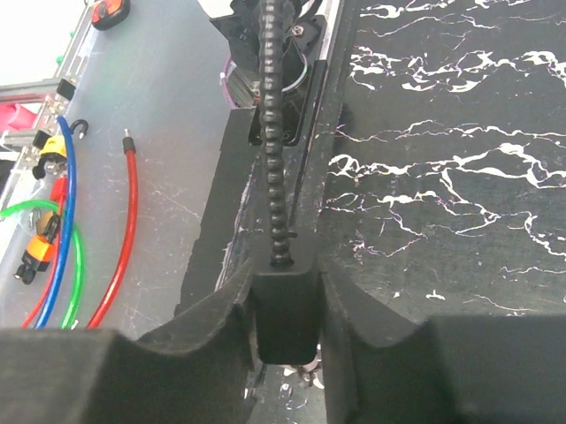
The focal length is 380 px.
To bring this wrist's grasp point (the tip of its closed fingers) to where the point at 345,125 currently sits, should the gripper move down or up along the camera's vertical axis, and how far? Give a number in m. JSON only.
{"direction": "up", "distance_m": 0.122}

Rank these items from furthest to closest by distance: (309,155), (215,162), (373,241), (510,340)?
(215,162) → (309,155) → (373,241) → (510,340)

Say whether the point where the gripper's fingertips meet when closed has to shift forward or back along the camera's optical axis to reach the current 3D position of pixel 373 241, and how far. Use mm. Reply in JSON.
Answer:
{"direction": "forward", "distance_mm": 239}

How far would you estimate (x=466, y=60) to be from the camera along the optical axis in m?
0.413

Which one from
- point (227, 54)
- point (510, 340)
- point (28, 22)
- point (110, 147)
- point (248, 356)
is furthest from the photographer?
point (28, 22)

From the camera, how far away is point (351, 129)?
0.445 metres

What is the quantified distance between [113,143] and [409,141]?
46.2 centimetres

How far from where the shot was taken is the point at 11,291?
0.604 m

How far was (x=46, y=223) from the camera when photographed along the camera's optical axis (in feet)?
1.957

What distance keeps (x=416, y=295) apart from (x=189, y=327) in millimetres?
314

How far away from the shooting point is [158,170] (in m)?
0.557

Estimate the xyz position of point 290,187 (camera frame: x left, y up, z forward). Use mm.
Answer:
(-9, 29, 457)

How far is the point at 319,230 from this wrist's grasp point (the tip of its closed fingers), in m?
0.272

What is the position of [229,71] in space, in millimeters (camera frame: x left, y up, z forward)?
(78, 205, 565)

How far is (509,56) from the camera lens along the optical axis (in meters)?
0.394

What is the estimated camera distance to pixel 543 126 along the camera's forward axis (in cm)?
35.6

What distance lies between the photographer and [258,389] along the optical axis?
38.9cm

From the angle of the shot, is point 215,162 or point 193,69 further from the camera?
point 193,69

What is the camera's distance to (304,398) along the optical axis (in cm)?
36.4

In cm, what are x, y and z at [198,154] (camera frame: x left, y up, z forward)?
(11.6, 8.0, 53.4)

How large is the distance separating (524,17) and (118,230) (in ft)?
1.858

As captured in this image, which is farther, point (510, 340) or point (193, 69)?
point (193, 69)

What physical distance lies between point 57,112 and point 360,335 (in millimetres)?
813

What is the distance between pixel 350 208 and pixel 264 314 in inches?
12.43

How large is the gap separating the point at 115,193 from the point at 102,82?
0.816 feet

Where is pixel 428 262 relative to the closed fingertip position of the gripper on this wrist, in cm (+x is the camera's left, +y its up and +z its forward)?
(-13.5, -2.8, 20.9)

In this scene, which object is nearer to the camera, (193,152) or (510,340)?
(510,340)
